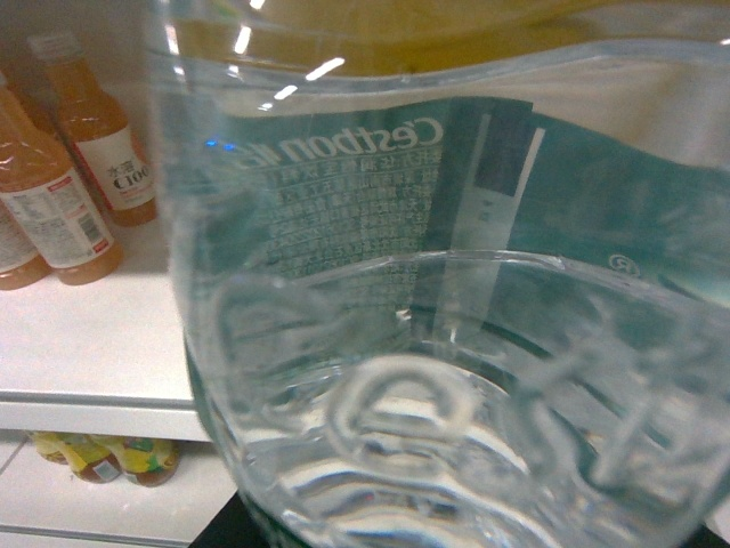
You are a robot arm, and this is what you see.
What distance separates the point at [105, 114] from the camera? Roughly 447 millimetres.
How far is the point at [81, 458] from where the picture was taken? Roughly 551 millimetres.
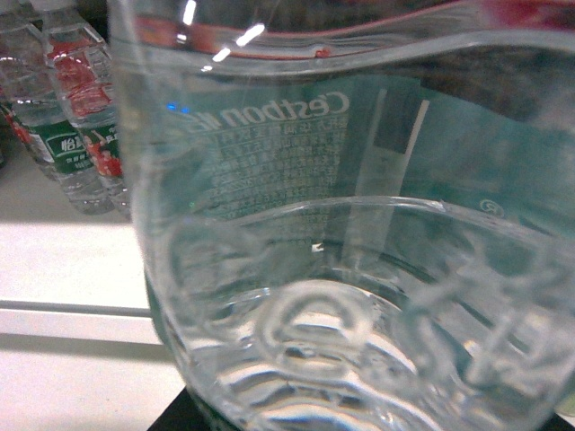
What distance separates the point at [106, 255] from the camera? Roughly 365 millimetres.
How far is the point at [92, 153] from where the picture was taken? Roughly 342 millimetres.
